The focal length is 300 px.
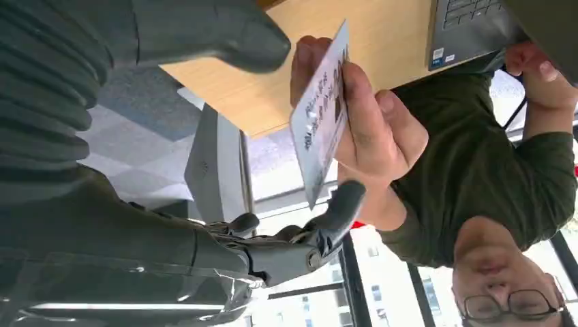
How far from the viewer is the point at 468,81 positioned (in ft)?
2.623

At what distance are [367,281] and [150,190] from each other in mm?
2363

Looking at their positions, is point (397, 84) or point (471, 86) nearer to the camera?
point (397, 84)

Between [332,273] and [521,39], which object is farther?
[332,273]

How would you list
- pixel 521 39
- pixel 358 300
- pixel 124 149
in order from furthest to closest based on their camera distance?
pixel 358 300 > pixel 124 149 > pixel 521 39

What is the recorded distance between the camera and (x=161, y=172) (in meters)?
2.563

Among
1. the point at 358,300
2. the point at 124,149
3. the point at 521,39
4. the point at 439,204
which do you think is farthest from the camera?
the point at 358,300

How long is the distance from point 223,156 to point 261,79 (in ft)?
3.158

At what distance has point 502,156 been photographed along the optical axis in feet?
2.287

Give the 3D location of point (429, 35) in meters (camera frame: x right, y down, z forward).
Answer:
(0.227, -0.210, 0.472)

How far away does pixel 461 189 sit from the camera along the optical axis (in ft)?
2.212

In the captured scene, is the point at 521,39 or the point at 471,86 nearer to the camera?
the point at 521,39

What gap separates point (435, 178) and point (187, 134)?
1754mm

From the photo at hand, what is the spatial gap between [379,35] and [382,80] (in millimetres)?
124

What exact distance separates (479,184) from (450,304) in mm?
2562

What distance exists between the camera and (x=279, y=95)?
561mm

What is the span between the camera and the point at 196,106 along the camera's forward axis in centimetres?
179.9

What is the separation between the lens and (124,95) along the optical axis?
5.269 ft

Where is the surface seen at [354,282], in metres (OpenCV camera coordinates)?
(0.672, 1.216, 3.057)

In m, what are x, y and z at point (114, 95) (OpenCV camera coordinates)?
(-0.951, -0.381, 1.594)

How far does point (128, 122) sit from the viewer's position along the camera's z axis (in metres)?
1.830

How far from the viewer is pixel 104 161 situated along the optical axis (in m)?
2.220

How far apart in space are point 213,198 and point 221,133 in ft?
1.103
